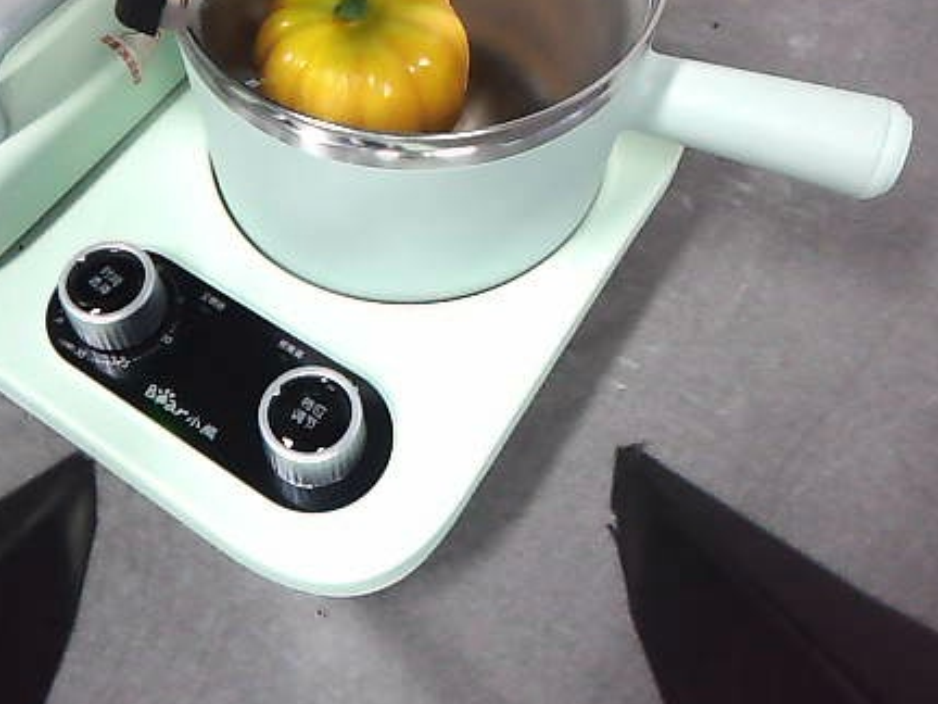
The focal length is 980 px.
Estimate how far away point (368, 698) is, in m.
0.327
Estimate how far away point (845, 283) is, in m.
0.409
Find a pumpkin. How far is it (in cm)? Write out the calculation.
Location: (363, 46)
Opposite edges: (263, 25), (470, 65)
Size in pixels = √((470 − 263)² + (65 − 25)²) = 211 px
Physical size ≈ 7.7 cm
Depth = focal length × physical size / size in pixels = 980 × 7.7 / 211 = 35.8 cm
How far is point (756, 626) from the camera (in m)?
0.085
